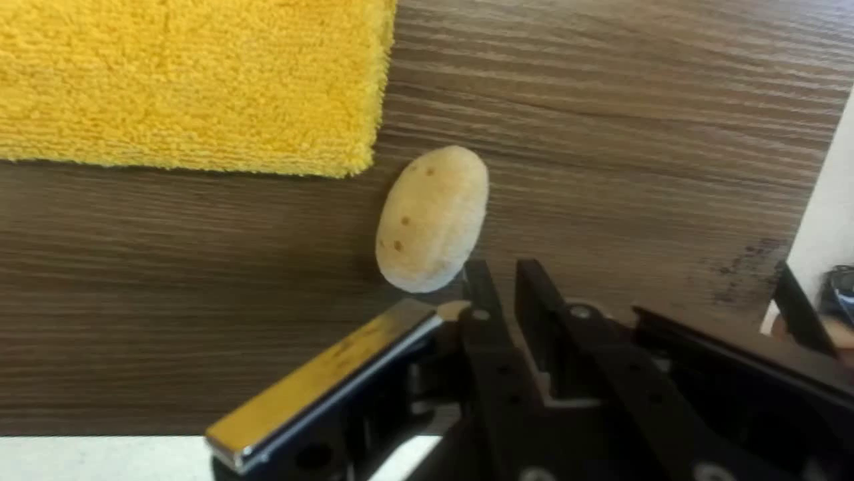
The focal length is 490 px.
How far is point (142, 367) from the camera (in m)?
0.214
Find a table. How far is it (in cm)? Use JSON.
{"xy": [641, 107], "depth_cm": 22.0}
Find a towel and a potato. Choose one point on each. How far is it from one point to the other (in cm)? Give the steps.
Towel: at (188, 81), depth ≈ 17.2 cm
Potato: at (430, 217), depth ≈ 18.7 cm
Gap across the image ≈ 9.7 cm
Depth gap = 18.7 - 17.2 = 1.5 cm
Distance = √(gap across the image² + depth gap²) = √(9.7² + 1.5²) = 9.8 cm
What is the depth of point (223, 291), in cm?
21.0
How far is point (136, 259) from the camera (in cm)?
19.9
